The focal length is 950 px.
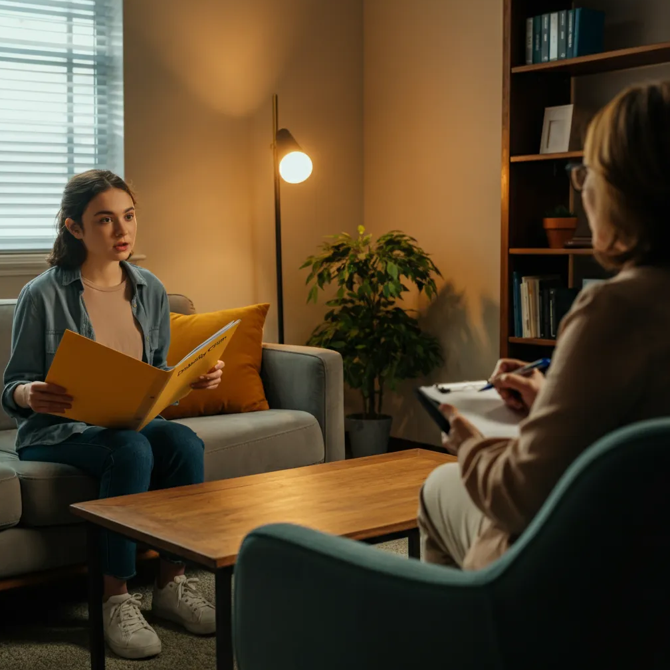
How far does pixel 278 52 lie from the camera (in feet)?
14.1

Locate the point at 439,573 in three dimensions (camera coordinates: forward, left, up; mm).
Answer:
(1016, -112, -254)

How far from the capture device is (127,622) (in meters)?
2.18

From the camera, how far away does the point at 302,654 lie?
1145 mm

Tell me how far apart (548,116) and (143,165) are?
161 cm

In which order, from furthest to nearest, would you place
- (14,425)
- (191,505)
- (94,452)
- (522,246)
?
(522,246), (14,425), (94,452), (191,505)

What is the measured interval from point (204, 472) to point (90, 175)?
87 cm

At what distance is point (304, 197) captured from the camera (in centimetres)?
442

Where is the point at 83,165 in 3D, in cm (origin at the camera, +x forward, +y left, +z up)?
(378, 100, 68)

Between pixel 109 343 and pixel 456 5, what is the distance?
2461mm

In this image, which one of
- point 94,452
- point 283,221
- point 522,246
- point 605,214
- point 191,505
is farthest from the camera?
point 283,221

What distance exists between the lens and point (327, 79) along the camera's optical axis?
4.48 m

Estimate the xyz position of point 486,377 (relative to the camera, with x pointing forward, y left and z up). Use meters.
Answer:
(4.16, -0.67, -0.19)

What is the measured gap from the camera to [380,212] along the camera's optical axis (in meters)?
4.61

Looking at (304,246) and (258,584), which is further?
(304,246)

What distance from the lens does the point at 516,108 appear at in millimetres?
3614

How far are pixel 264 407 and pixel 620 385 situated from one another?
2256mm

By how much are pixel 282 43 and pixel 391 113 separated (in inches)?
24.1

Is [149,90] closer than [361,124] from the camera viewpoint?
Yes

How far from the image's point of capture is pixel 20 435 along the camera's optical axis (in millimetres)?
2442

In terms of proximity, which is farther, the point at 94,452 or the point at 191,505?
the point at 94,452

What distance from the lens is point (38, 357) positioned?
7.89 feet

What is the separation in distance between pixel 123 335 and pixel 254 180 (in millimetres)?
1795
